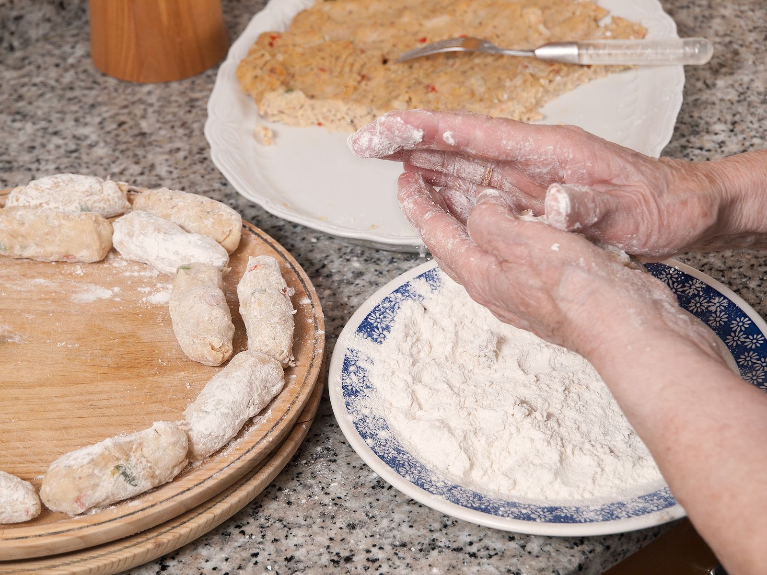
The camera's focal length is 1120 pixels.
**Question:** Guess how far the fork is from the lens. Round it. Write numbers in words.
**Answer:** seventy-four centimetres

**Question:** Let me know the depth of the pile of white flour. Round it. Write numbers in words.
**Answer:** fifty centimetres

**Question:** camera to the spot at pixel 4,361 distance pls
Round it. Write numbers in words.
**Answer:** fifty-three centimetres

**Question:** the spot at pixel 755,430 or the spot at pixel 640,468 nearer to camera
**Answer:** the spot at pixel 755,430

**Question:** How far is the spot at pixel 724,301 from me, looking through this camera? Round it. Write numbers in words.
**Answer:** fifty-four centimetres

